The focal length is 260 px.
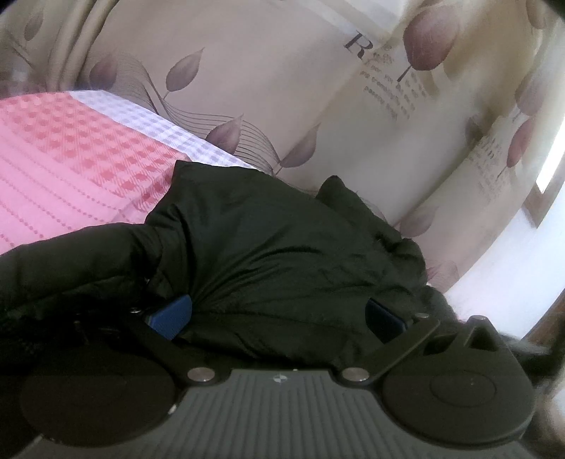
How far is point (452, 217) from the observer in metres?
0.441

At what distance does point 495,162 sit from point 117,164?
574 millimetres

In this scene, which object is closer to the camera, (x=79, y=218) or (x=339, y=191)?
(x=79, y=218)

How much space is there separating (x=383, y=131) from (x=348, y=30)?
18.5 centimetres

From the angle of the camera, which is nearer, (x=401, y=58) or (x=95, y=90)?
(x=401, y=58)

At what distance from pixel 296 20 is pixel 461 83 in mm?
294

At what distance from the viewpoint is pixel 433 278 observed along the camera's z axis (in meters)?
0.519

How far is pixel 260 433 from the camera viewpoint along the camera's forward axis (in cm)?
4.2

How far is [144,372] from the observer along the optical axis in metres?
0.057

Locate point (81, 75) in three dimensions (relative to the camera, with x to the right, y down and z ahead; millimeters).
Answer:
(-381, -307, 335)

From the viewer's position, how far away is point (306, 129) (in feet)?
1.363

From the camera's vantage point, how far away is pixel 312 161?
0.426 metres

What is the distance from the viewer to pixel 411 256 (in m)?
0.412

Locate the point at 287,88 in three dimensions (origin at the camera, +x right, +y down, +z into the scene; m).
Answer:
(0.010, -0.242, 0.395)

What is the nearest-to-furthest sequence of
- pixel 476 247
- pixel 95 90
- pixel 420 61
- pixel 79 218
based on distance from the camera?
pixel 79 218 < pixel 420 61 < pixel 95 90 < pixel 476 247

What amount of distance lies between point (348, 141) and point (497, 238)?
1.398ft

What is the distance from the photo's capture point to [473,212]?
16.84 inches

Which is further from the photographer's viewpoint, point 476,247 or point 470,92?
point 476,247

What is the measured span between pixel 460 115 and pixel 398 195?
192 millimetres

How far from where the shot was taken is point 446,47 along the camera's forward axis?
27.5 cm

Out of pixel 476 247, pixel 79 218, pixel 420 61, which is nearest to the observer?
pixel 79 218

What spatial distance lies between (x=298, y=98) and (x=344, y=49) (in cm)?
11.8

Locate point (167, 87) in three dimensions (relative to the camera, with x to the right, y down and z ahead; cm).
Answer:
(-20.5, -26.9, 40.4)
